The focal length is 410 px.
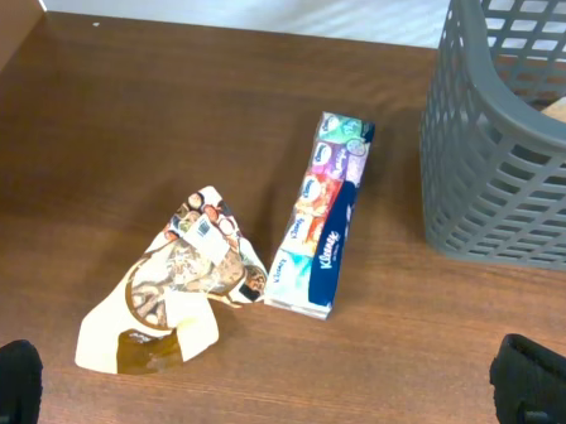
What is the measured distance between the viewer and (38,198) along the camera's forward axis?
0.556 meters

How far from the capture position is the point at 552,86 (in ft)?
1.780

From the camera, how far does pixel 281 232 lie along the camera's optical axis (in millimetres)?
528

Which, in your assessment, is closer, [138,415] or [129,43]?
[138,415]

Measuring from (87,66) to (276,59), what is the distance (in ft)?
1.031

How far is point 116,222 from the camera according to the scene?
53.7cm

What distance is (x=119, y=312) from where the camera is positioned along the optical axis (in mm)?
415

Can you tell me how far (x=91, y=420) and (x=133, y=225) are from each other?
0.230m

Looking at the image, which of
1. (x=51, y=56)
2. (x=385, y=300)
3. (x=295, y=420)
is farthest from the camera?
(x=51, y=56)

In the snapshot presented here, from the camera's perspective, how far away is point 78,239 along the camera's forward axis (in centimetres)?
52.4

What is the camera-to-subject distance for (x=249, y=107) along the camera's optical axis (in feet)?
2.089

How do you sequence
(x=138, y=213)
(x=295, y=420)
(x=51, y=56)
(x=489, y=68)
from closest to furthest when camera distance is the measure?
(x=489, y=68) → (x=295, y=420) → (x=138, y=213) → (x=51, y=56)

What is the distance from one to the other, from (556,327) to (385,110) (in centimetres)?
37.0

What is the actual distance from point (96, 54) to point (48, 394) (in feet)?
1.769

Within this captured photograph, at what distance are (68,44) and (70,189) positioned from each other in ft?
1.022

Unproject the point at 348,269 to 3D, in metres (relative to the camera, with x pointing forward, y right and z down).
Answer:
(0.502, 0.080, 0.071)

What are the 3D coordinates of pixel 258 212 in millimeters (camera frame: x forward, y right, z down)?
(544, -32, 1)

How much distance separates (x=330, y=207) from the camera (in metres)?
0.477

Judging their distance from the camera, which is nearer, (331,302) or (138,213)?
(331,302)

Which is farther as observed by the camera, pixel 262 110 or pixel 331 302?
pixel 262 110

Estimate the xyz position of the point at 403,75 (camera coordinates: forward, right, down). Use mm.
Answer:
(672, 198, -224)

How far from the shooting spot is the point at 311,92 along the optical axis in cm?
65.3

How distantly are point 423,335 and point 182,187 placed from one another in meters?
0.359
